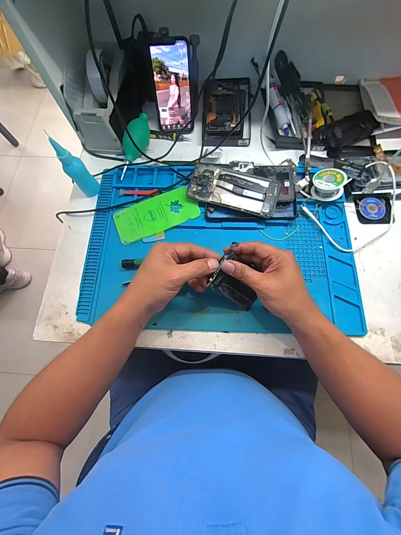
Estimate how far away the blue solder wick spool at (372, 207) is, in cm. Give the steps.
Endpoints: (358, 208), (386, 208)
True size ≈ 5.2 cm
Size in pixels = 386 - 358 = 28 px
Focal length ≈ 230 px
Depth = focal length * true size / size in pixels = 230 * 5.2 / 28 = 42.7 cm
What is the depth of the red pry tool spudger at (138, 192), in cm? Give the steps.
Endpoints: (119, 192), (158, 192)
True size ≈ 7.7 cm
Size in pixels = 158 - 119 = 39 px
Depth = focal length * true size / size in pixels = 230 * 7.7 / 39 = 45.4 cm
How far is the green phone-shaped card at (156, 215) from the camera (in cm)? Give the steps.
Endpoints: (116, 230), (196, 201)
True size ≈ 16.1 cm
Size in pixels = sqrt((196 - 116)^2 + (230 - 201)^2) = 85 px
Depth = focal length * true size / size in pixels = 230 * 16.1 / 85 = 43.6 cm
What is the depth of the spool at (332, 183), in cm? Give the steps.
Endpoints: (311, 180), (350, 180)
True size ≈ 7.2 cm
Size in pixels = 350 - 311 = 39 px
Depth = focal length * true size / size in pixels = 230 * 7.2 / 39 = 42.5 cm
